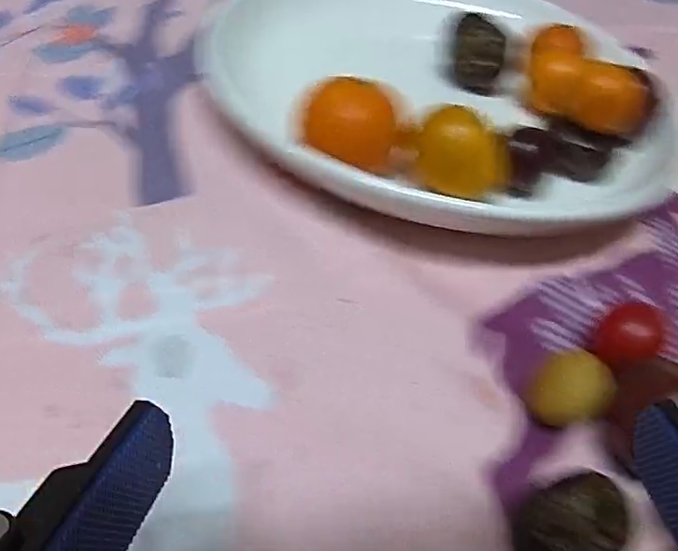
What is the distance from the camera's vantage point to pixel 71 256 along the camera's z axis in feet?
0.690

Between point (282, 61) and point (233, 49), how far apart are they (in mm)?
33

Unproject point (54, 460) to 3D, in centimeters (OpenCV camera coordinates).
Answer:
(-9.0, 5.8, 15.9)

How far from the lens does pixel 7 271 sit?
20.2 centimetres

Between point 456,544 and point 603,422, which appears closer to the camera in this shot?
point 456,544

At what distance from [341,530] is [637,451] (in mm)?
88

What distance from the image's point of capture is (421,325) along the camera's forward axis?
202mm

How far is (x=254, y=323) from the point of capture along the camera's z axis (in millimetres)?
199

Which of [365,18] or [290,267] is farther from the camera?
[365,18]

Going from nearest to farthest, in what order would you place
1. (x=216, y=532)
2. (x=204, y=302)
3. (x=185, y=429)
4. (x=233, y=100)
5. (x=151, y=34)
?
1. (x=216, y=532)
2. (x=185, y=429)
3. (x=204, y=302)
4. (x=233, y=100)
5. (x=151, y=34)

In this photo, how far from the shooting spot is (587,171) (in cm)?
24.8

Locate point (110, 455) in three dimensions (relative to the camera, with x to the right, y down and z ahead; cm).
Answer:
(-4.0, 3.1, 9.2)

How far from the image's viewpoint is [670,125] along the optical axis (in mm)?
263

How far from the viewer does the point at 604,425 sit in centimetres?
17.7

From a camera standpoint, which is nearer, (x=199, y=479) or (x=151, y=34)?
(x=199, y=479)

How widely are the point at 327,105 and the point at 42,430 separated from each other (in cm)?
15.6

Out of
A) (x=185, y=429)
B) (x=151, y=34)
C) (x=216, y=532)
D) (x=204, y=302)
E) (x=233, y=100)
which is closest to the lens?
(x=216, y=532)

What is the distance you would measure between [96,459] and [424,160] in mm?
168

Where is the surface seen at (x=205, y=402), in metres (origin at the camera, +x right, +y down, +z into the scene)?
(-0.043, 0.041, 0.178)

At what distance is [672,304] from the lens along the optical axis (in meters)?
0.217

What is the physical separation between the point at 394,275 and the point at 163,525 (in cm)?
12.0

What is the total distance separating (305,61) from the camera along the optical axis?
30.2 centimetres

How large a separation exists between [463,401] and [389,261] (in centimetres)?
6.1
